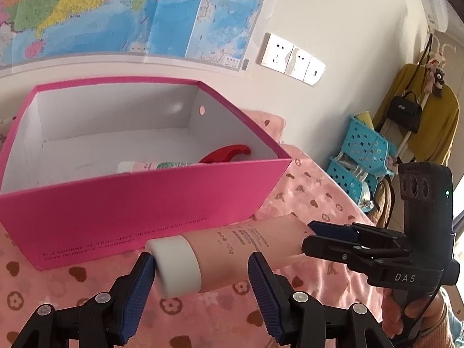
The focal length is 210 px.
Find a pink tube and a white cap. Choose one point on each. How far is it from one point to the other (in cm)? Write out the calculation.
Pink tube: pixel (236, 249), depth ≈ 13.1 cm
White cap: pixel (176, 266), depth ≈ 11.3 cm
Gap across the image ≈ 3.6 cm
Depth gap = 13.1 - 11.3 = 1.8 cm
Distance = √(gap across the image² + depth gap²) = √(3.6² + 1.8²) = 4.0 cm
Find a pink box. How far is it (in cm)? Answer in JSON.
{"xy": [133, 201], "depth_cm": 15.7}
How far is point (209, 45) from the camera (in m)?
0.32
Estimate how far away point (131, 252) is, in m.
0.21
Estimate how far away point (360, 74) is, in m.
0.53
